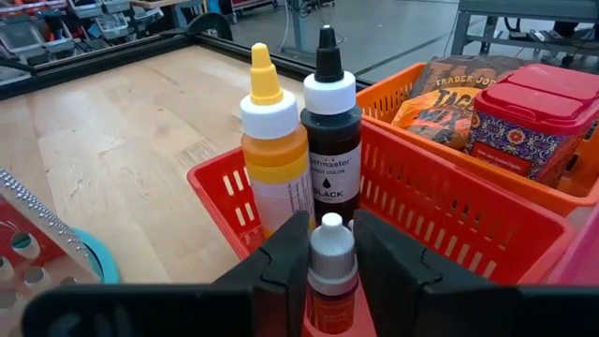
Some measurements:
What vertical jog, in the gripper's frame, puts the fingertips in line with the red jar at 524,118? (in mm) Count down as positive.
-29

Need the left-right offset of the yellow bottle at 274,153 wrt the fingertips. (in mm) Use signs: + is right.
-23

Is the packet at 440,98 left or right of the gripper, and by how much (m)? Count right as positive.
0.101

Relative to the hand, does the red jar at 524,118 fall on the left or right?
right

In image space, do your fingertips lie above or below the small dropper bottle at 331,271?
above

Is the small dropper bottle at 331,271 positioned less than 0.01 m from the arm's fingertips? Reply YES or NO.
NO

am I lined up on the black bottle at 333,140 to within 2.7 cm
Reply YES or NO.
YES

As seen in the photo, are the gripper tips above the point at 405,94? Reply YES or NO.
NO

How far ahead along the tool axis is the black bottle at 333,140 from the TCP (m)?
0.059

